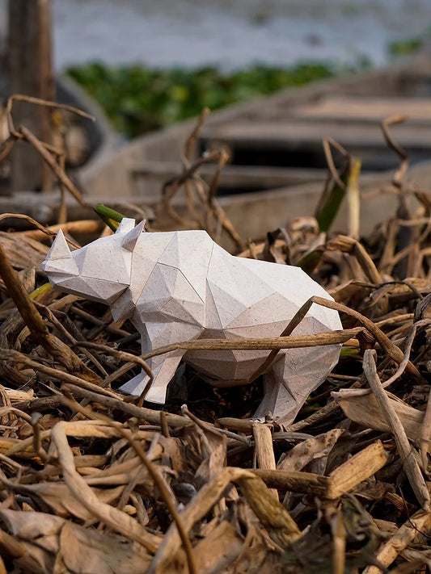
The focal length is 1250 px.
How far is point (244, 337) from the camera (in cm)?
93.7
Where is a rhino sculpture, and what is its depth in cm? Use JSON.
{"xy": [202, 307], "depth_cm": 93.6}
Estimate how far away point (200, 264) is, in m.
0.953
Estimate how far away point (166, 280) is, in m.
0.942
